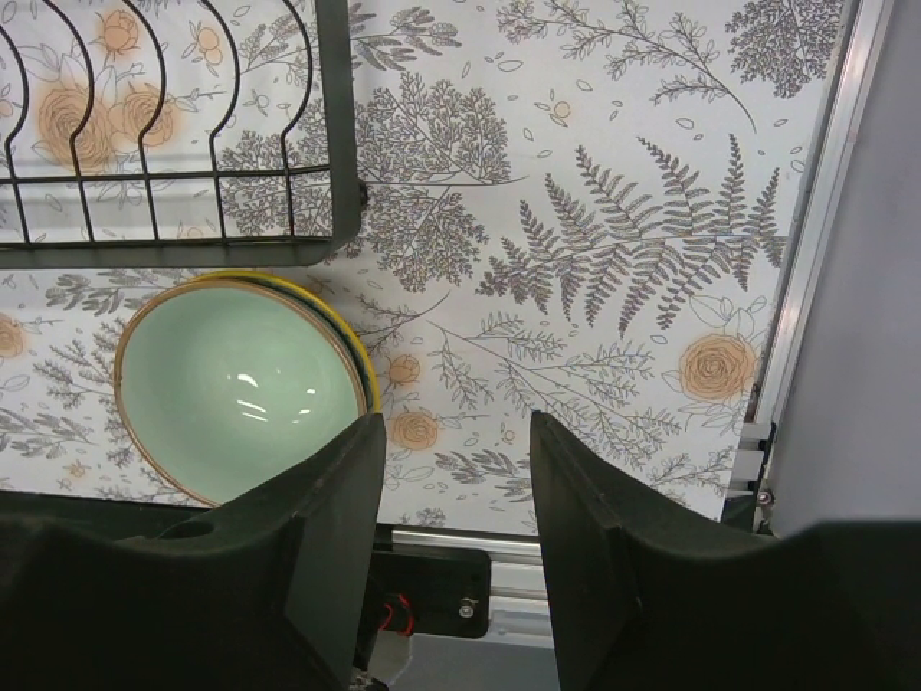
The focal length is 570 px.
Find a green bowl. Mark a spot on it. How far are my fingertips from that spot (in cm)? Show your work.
Where the fingertips would meet: at (455, 424), depth ~ 14.9 cm
Green bowl: at (239, 390), depth ~ 29.2 cm
Ahead = object depth - fingertip depth = 29.2 - 14.9 = 14.3 cm
Right of the fingertips ~ -11.3 cm
Down from the fingertips ~ 0.1 cm
Distance = sqrt(ahead**2 + right**2 + down**2) = sqrt(14.3**2 + (-11.3)**2 + 0.1**2) = 18.2 cm
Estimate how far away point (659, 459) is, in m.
0.333
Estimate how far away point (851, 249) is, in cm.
29.8
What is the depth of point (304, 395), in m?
0.290
